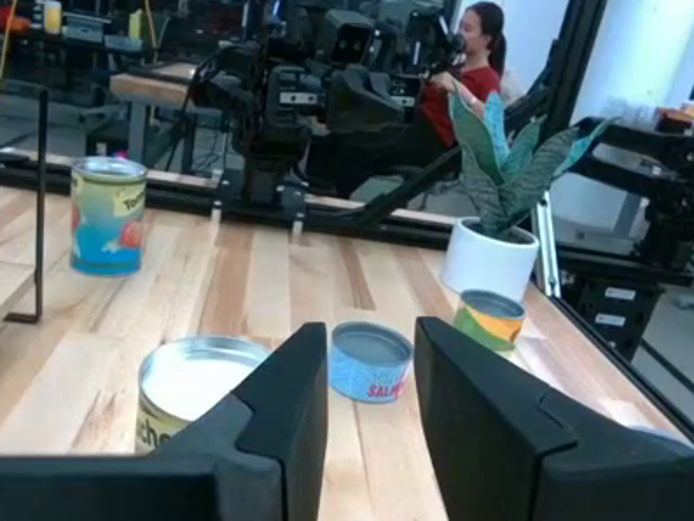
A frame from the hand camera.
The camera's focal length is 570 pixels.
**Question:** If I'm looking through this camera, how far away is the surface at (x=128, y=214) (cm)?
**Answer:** 51.7 centimeters

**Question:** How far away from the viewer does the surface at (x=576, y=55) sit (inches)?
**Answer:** 28.4 inches

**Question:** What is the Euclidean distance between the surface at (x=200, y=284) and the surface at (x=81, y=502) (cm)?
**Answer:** 53.2 centimeters

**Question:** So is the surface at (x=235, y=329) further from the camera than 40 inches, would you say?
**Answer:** no

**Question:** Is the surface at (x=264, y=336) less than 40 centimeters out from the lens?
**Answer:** no

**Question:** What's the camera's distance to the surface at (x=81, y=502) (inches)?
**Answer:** 1.4 inches

